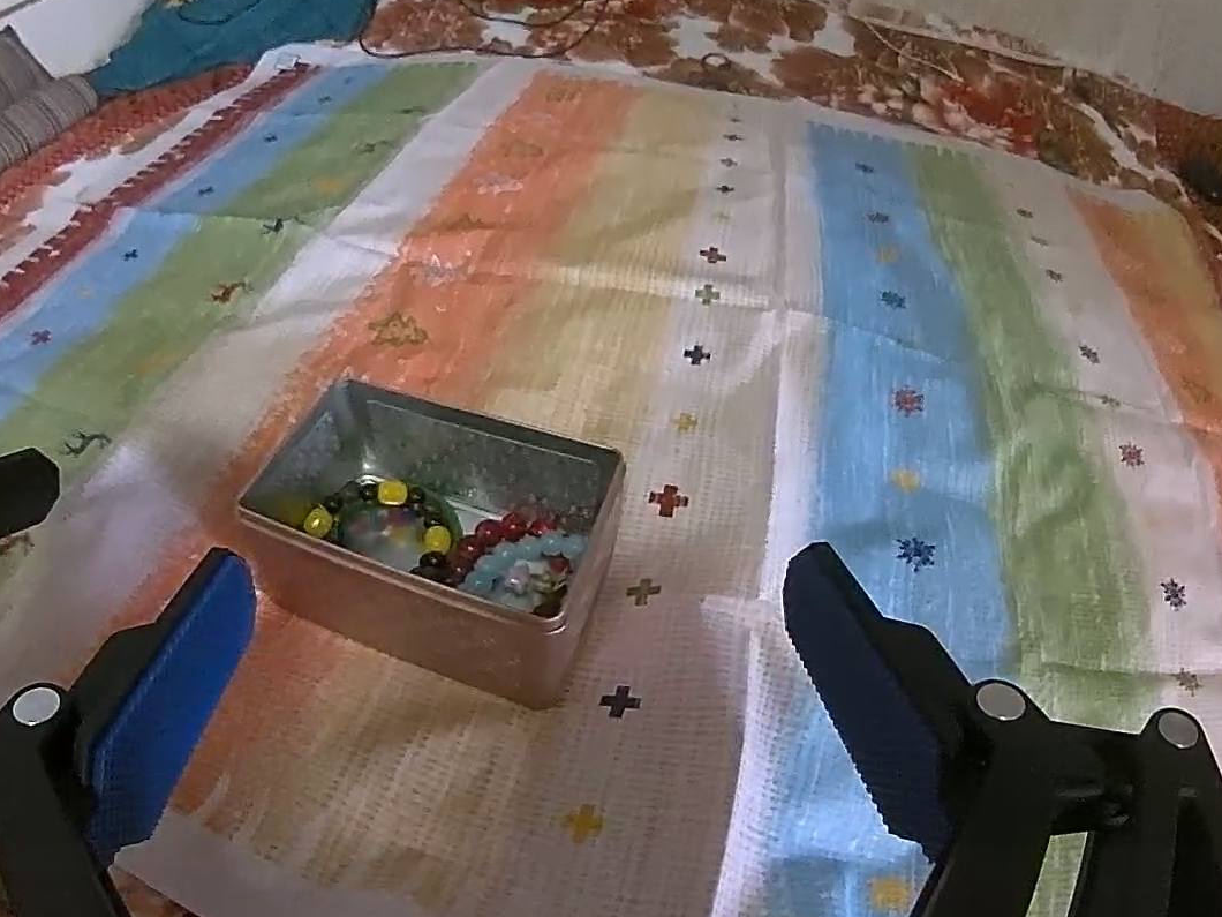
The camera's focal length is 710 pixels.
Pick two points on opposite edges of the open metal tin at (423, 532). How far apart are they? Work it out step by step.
Actual size ~ 11.3 cm
Endpoints: (383, 652), (464, 410)
Size in the image = sqrt((464 - 383)**2 + (652 - 410)**2) = 255 px
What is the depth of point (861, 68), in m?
0.817
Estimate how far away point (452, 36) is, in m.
0.919
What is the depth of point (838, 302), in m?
0.473
